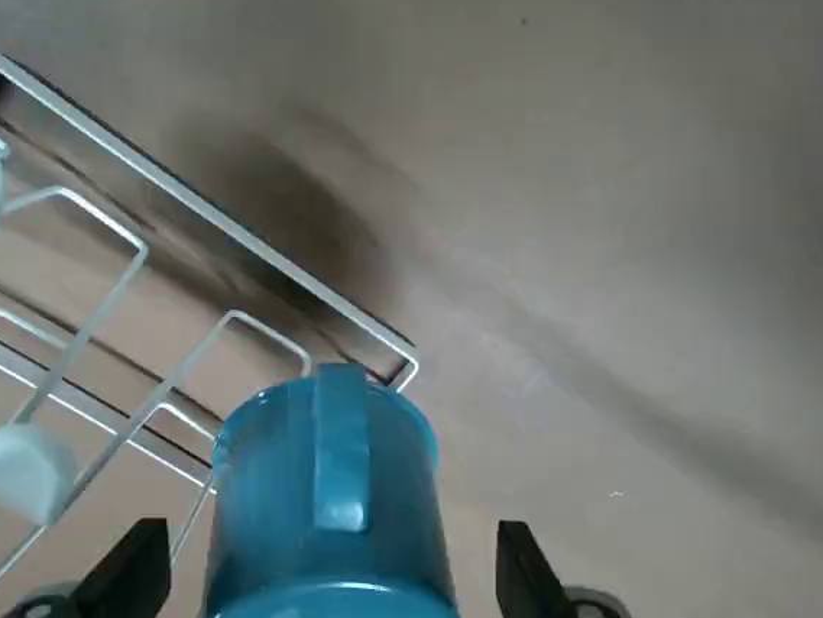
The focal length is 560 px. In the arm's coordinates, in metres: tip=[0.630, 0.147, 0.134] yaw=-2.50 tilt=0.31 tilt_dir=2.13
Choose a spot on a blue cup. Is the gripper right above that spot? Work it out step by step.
Blue cup: pixel (329, 585)
Where the gripper would land: (335, 530)
Error right in the picture ≈ 0.002 m
Error up in the picture ≈ 0.014 m (measured parallel to the ground, though from here the point appears below the landing spot)
Picture right, in the arm's axes = (cos(yaw), sin(yaw)) = (cos(-2.50), sin(-2.50)) = (-0.801, -0.598)
Picture up, in the arm's axes = (-sin(yaw), cos(yaw)) = (0.598, -0.801)
Move = error right * picture right + error up * picture up = 0.002 * (-0.801, -0.598) + 0.014 * (0.598, -0.801) = (0.007, -0.012) m
Target = tip + move = (0.630, 0.147) + (0.007, -0.012) = (0.637, 0.135) m
Distance to move = sqrt(0.007^2 + (-0.012)^2) = 0.014 m
Lined up (within 0.02 m)? 0.014 < 0.02, so yes
